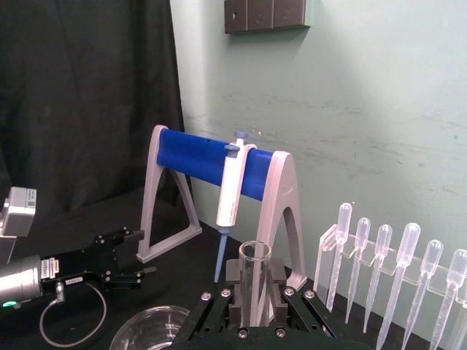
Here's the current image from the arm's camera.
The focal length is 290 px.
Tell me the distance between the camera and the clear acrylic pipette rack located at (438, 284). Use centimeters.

28.6 cm

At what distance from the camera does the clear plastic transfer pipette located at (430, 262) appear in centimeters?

29.2 cm

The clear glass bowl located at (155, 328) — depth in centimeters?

34.1 cm

